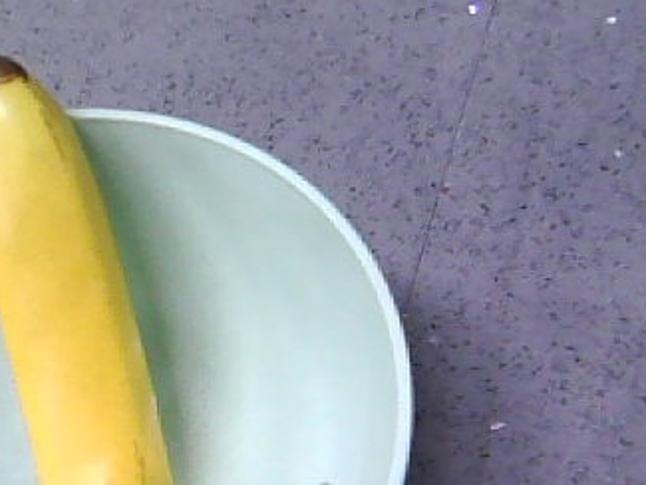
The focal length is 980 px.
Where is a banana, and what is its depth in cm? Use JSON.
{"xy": [38, 217], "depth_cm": 27.1}
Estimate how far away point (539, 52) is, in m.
0.419
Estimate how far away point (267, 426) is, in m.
0.321
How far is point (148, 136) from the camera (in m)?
0.292
